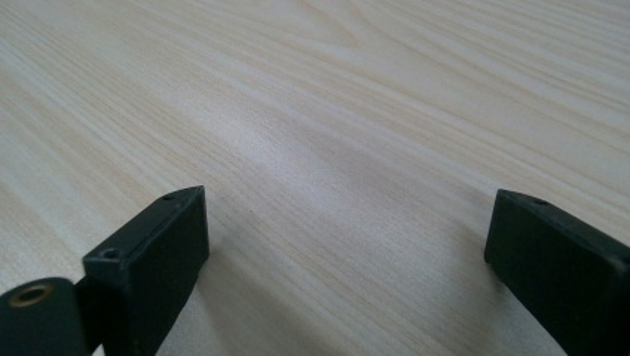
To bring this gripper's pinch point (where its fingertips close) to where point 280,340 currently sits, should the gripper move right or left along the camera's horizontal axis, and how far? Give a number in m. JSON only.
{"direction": "left", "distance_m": 0.018}

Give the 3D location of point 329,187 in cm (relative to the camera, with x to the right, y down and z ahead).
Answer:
(0.5, 0.3, 11.2)

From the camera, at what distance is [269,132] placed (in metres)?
0.123

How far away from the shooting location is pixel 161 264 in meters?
0.064

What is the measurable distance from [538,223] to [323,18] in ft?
0.425

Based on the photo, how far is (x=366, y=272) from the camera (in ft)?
0.323

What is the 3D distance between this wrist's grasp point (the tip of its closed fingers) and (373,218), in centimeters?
1.4

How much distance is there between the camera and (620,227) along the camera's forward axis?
105 millimetres

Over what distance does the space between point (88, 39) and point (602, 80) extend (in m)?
0.228

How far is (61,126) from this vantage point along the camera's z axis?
4.88 inches

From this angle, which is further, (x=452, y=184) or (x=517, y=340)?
(x=452, y=184)

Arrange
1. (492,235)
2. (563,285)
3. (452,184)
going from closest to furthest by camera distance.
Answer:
1. (563,285)
2. (492,235)
3. (452,184)

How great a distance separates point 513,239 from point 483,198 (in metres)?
0.034

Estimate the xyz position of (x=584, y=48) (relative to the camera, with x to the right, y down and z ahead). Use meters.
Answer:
(0.122, -0.059, 0.145)

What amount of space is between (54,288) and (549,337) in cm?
11.7

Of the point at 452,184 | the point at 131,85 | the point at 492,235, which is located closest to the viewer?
the point at 492,235

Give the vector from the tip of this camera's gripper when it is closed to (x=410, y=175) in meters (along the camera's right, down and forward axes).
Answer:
(0.025, -0.007, 0.002)

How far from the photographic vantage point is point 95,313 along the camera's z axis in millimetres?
53

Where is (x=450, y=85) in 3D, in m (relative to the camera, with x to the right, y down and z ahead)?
(0.057, -0.039, 0.135)

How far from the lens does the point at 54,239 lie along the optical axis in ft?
0.337

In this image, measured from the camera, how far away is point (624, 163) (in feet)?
0.382

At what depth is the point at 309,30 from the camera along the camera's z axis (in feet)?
0.496

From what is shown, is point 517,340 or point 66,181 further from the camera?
point 66,181

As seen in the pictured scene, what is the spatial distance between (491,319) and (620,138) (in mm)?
91

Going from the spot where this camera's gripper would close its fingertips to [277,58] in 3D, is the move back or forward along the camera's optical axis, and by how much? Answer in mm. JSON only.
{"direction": "forward", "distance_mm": 29}

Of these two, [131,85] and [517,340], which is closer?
[517,340]

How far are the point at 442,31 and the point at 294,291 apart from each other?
13.4 centimetres
